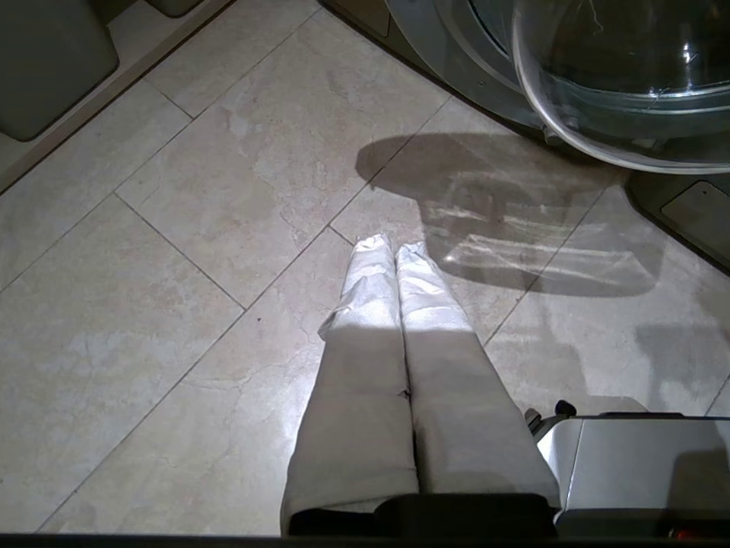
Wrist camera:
**Question:** Where along the depth axis is the point at column 421, row 214, counting from the camera in m? No need to be exact. Digits only.
**Answer:** 0.90

**Question:** distance from camera to the point at column 261, row 26 in m? No need to be exact. Digits only.
**Answer:** 1.03

**Question:** Is the point at column 442, row 93 or the point at column 664, row 383 the nearer one?
**Answer:** point at column 664, row 383

**Question:** Report the depth value at the point at column 511, row 202. Give it in m. No need to be exact. Digits only.
**Answer:** 0.92

**Question:** how far away is the point at column 93, row 108 from the camera in this shot
Give it in m. No need to be exact. Digits only.
**Answer:** 0.92

